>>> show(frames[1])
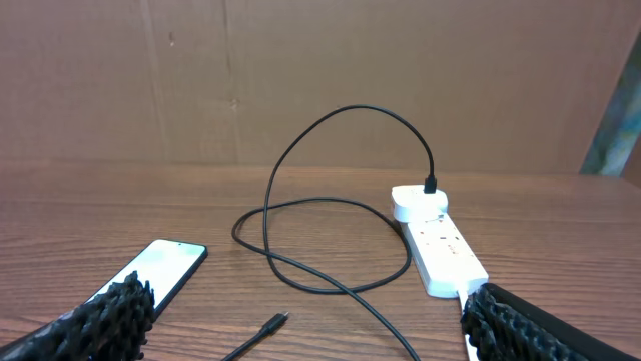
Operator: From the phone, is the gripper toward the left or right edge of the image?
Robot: Right.
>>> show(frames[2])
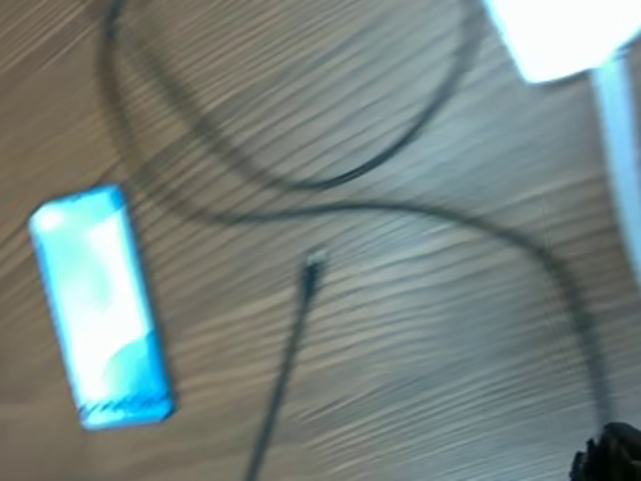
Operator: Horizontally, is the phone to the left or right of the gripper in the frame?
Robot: Left.
